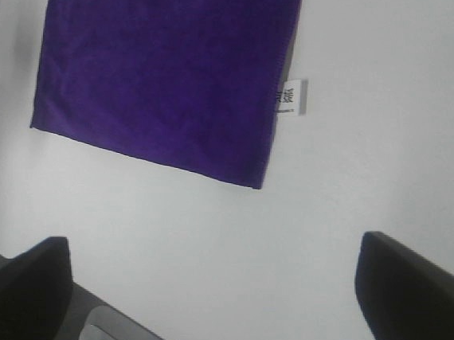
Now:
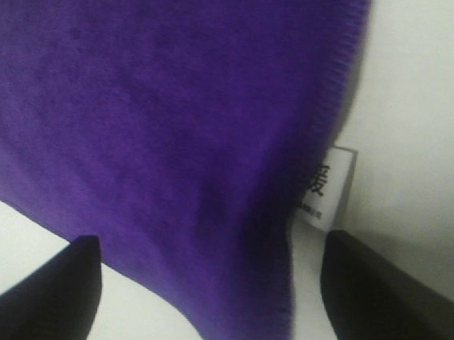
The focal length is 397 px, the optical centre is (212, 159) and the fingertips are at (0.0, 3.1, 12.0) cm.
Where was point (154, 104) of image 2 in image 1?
[204, 77]
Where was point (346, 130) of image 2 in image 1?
[297, 70]
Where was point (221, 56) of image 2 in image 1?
[237, 47]
